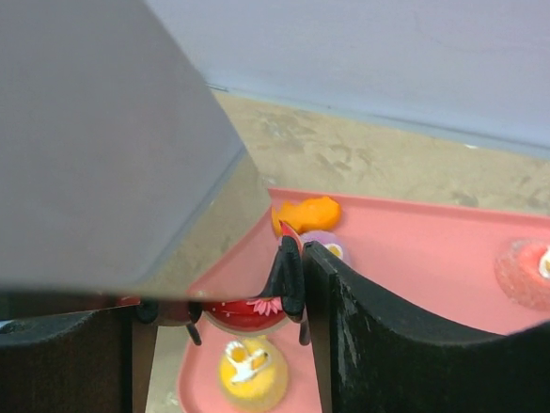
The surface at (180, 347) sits 333 millimeters from the camera.
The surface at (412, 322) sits 78 millimeters from the camera.
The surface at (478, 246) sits 363 millimeters from the camera.
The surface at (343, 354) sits 93 millimeters from the camera.
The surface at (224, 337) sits 333 millimeters from the camera.
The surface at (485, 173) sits 408 millimeters from the camera.
